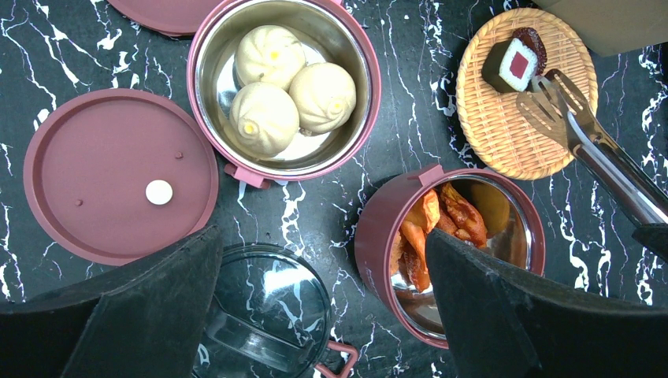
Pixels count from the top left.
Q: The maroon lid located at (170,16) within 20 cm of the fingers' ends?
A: no
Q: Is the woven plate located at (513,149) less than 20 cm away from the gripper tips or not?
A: no
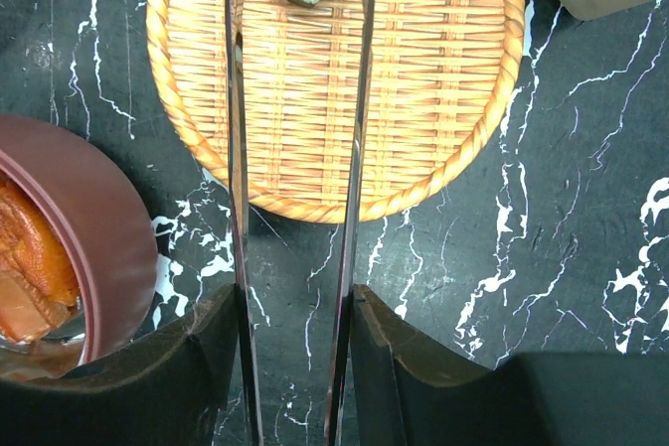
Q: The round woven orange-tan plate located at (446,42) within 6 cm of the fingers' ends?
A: no
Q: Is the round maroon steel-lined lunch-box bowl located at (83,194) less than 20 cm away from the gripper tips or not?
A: yes
